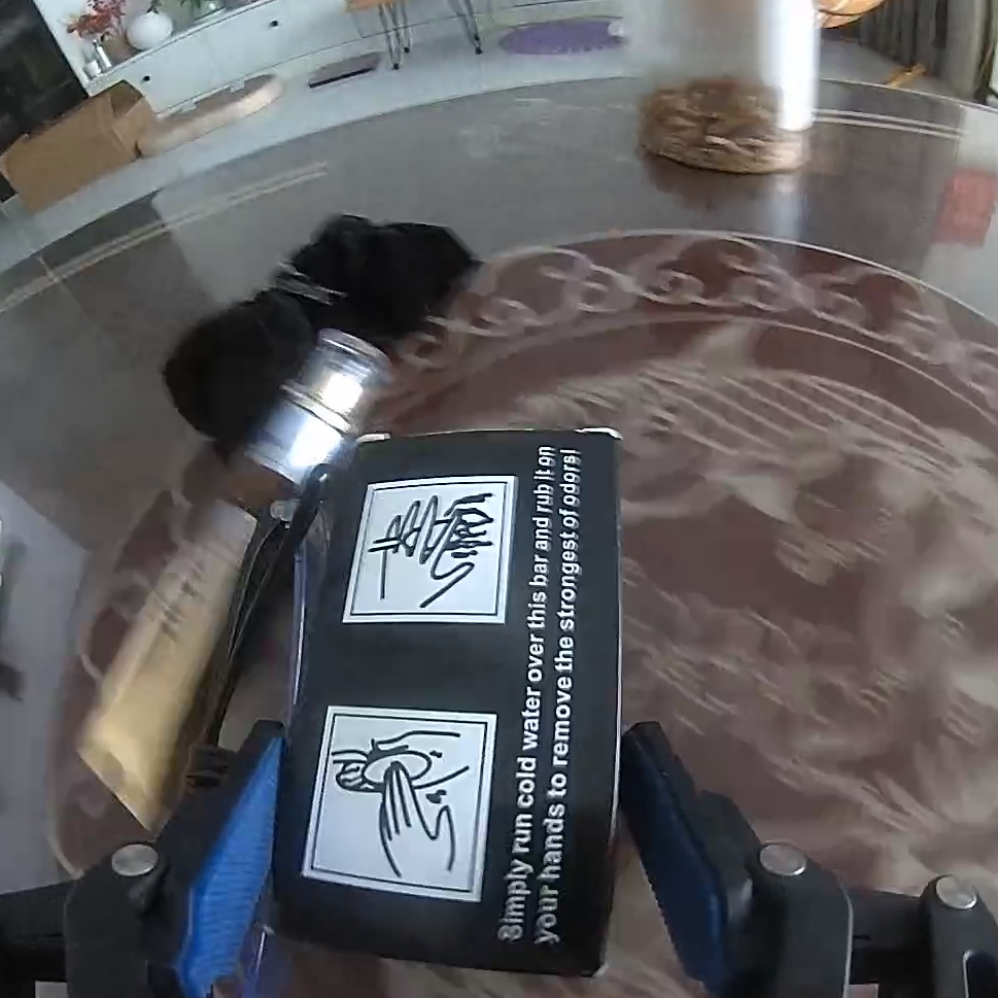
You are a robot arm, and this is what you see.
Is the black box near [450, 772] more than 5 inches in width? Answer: no
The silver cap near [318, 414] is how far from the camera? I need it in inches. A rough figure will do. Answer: 6 inches or so.
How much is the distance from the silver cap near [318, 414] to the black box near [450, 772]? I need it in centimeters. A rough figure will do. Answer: Around 10 centimeters, point to point.
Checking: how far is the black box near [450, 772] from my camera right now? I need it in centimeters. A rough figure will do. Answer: Somewhere near 10 centimeters.
